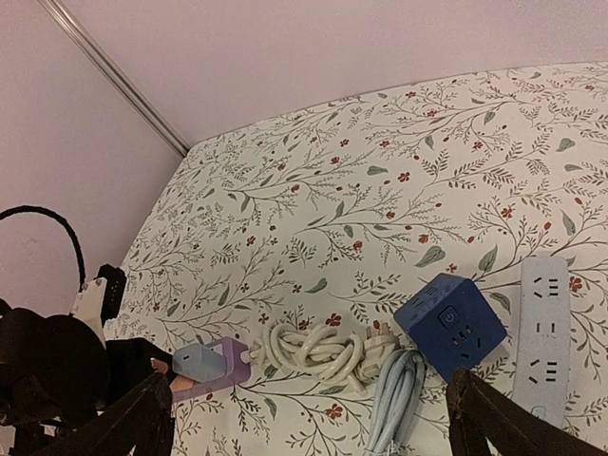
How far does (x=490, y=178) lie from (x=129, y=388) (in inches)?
16.65

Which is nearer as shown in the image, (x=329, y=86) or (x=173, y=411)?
(x=173, y=411)

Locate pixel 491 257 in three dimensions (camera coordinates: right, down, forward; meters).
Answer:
(0.182, 0.031, 0.280)

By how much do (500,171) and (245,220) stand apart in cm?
37.4

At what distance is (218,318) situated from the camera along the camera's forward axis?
0.41m

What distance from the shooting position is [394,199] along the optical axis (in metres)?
0.39

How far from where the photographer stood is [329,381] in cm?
27.5

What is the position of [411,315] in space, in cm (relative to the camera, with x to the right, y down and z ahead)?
(7.7, 6.5, 22.1)

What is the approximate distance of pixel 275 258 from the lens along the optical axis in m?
0.43

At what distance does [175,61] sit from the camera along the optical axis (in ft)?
2.03

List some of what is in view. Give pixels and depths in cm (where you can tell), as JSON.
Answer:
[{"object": "bundled white cable", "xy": [323, 347]}, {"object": "blue cube socket", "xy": [451, 323], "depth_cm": 20.1}, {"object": "white power strip", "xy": [541, 332], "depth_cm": 19.4}]

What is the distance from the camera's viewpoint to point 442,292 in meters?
0.22

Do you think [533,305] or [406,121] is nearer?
[533,305]

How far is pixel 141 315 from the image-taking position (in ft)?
1.67

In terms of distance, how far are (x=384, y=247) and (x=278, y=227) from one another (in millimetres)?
168

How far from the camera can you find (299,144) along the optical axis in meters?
0.57

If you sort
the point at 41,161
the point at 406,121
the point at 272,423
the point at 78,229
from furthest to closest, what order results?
the point at 78,229 > the point at 41,161 > the point at 406,121 > the point at 272,423

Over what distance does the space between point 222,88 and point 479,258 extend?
0.61m
